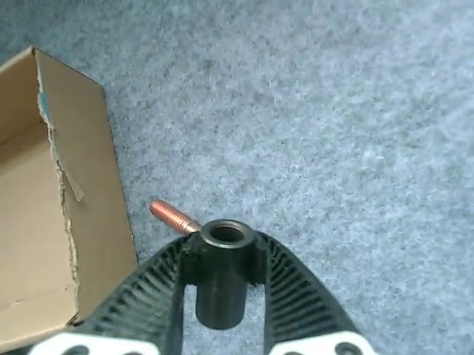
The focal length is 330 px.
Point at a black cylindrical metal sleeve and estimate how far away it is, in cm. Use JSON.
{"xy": [219, 231], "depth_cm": 12.0}
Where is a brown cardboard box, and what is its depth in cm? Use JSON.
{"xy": [43, 274], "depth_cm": 22.5}
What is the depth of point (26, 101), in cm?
22.3
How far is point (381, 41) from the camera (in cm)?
16.5
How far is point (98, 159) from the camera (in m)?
0.199
